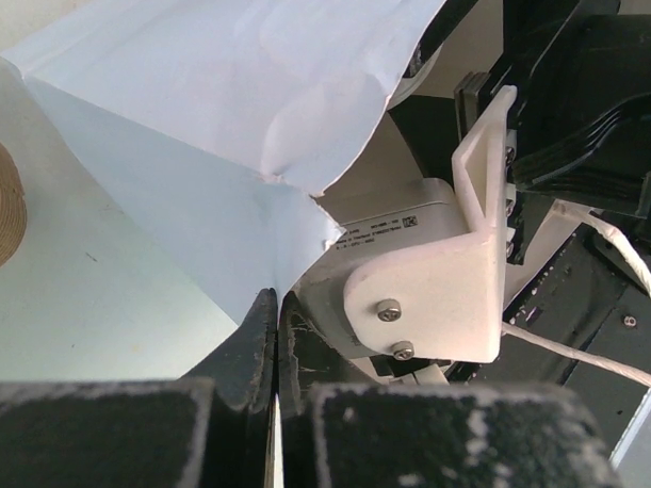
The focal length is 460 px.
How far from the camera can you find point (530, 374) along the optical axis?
1.225ft

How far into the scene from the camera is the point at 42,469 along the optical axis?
0.092 ft

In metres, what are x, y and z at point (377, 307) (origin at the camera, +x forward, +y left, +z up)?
(0.108, -0.012, -0.015)

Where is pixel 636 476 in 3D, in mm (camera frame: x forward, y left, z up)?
(374, -238, -180)

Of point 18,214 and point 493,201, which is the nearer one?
point 493,201

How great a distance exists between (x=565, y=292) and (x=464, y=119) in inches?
12.73

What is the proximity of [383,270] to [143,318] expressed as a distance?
267mm

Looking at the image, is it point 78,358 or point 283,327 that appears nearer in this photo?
point 283,327

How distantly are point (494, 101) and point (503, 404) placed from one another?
0.336 feet

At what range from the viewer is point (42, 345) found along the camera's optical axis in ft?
0.992

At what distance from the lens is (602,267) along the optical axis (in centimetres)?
41.0

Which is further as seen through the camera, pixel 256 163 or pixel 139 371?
pixel 139 371

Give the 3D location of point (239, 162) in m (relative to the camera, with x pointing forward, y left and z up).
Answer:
(0.114, 0.022, 0.021)

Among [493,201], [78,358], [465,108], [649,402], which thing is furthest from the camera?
[649,402]

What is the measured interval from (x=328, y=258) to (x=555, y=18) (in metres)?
0.092

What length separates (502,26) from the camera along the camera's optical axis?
0.141 metres

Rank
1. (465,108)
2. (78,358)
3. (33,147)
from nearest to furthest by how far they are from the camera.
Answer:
1. (465,108)
2. (78,358)
3. (33,147)

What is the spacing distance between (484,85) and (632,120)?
40mm

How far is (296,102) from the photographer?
109mm

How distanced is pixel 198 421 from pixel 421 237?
0.082m

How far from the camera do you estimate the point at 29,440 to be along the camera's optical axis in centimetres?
2.9

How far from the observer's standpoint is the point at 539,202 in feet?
0.543

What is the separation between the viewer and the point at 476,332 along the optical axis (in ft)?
0.366
